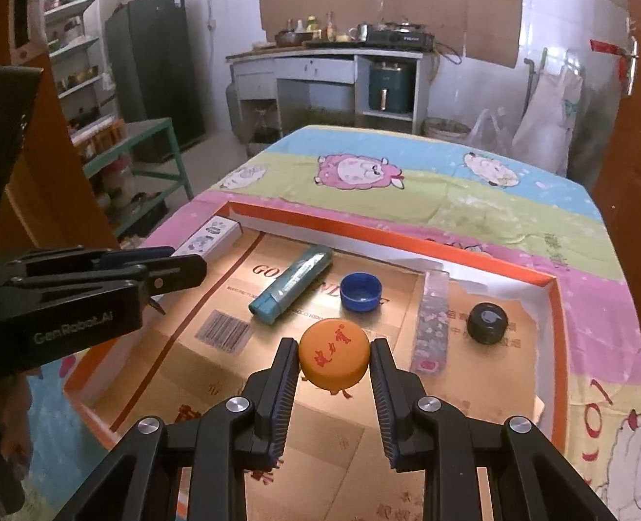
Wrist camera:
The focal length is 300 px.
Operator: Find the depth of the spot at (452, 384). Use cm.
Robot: 16.0
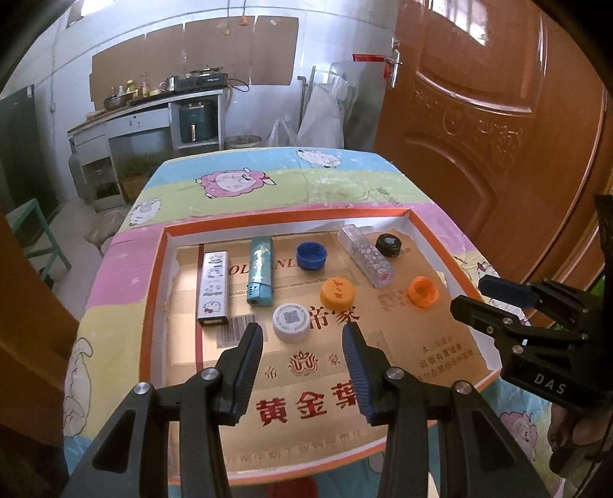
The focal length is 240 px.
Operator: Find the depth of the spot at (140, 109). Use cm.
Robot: 93.8
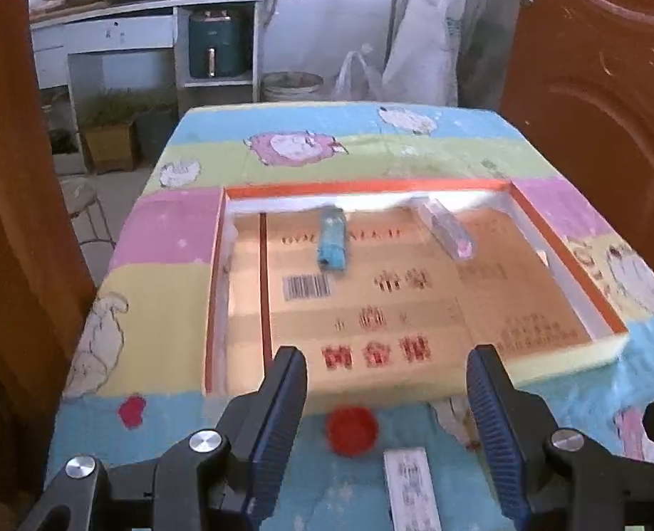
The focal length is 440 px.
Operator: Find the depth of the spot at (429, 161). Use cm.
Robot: 52.9
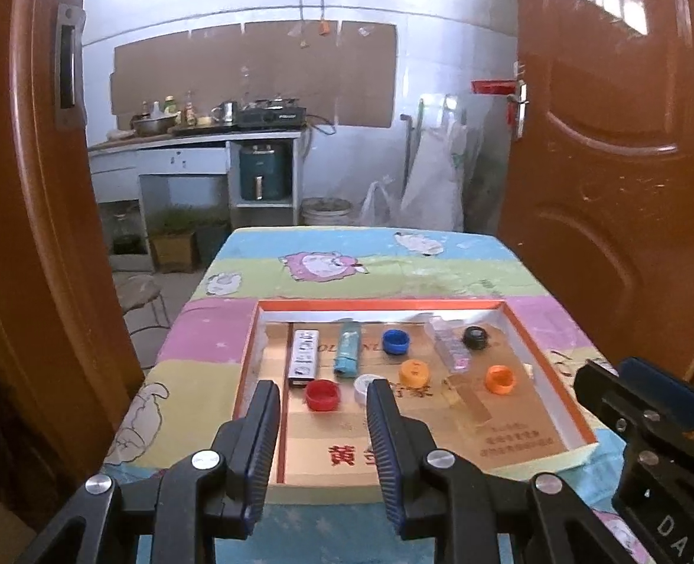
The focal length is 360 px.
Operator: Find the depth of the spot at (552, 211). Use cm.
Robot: 84.4
